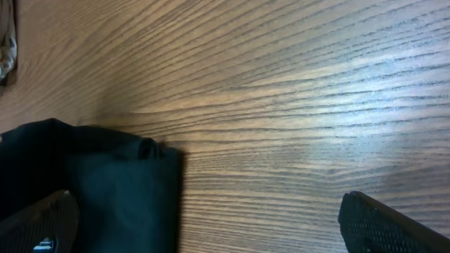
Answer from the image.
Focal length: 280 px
Where does the fabric at (118, 171) sit, left or right, with respect to the gripper?
[A] left
[B] right
A
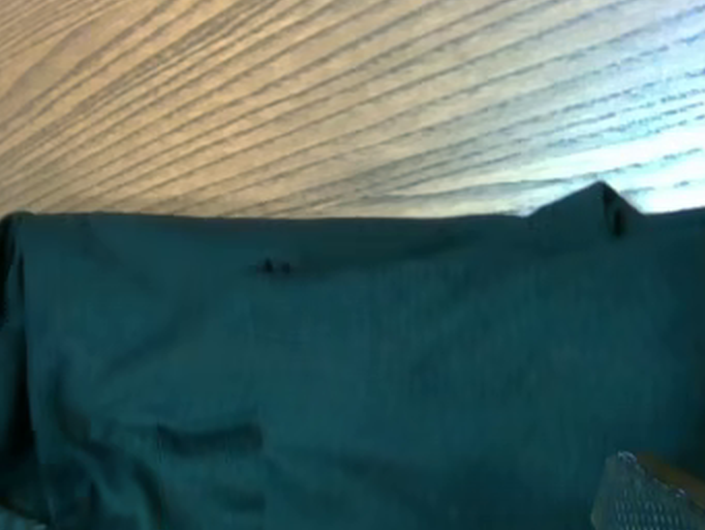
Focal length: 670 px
Where does the fabric at (315, 406) sit, left or right, with respect to the gripper?
[A] left
[B] right
B
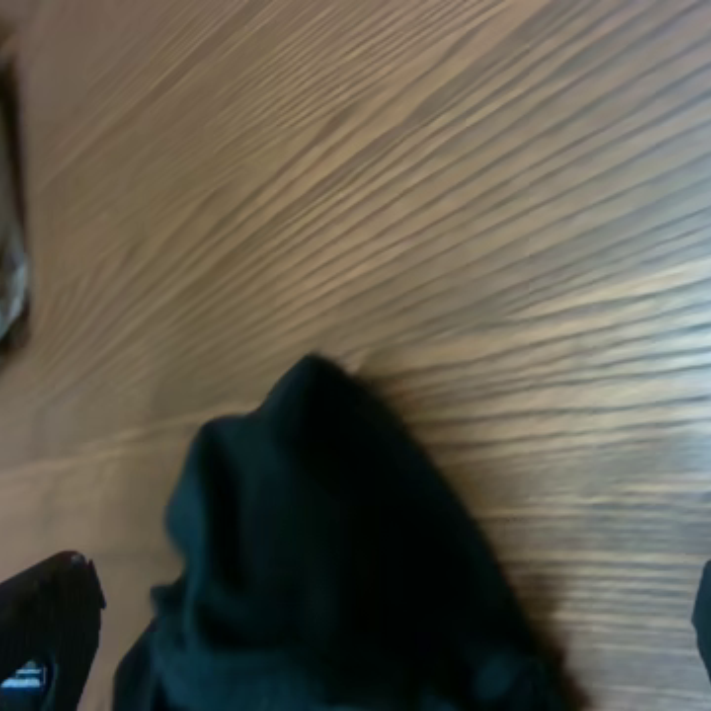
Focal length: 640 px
Where does the fabric at (338, 603) sit, left or right, with respect to the gripper?
[A] right
[B] left
B
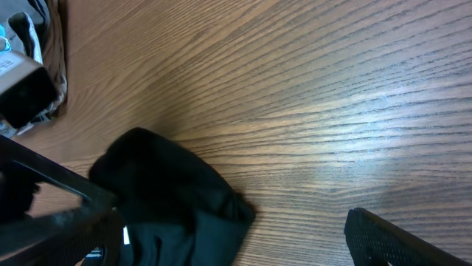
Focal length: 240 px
Where does the fabric at (187, 216) sit, left or right, with respect to the gripper?
[A] right
[B] left
B
